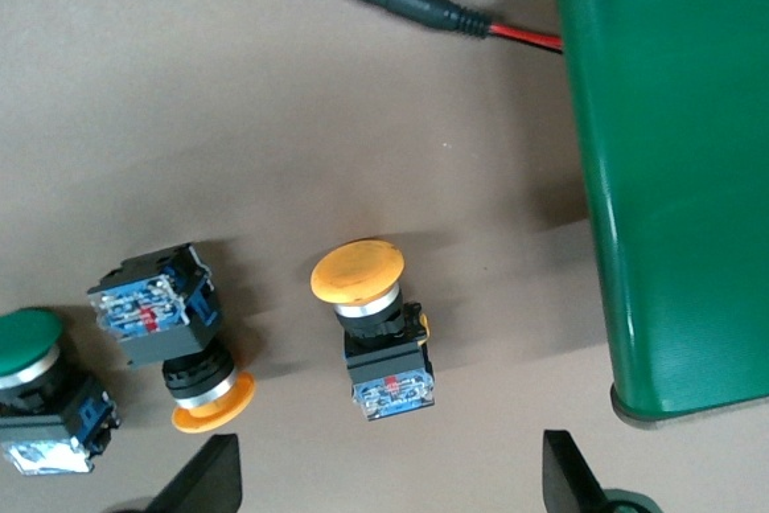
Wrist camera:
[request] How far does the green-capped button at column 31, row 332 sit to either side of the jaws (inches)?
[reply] left by 6.5 inches
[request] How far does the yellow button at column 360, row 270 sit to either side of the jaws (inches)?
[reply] left by 0.6 inches
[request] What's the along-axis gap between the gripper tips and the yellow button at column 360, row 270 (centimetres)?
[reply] 4.5 centimetres
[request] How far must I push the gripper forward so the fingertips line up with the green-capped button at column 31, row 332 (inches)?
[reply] 2.4 inches
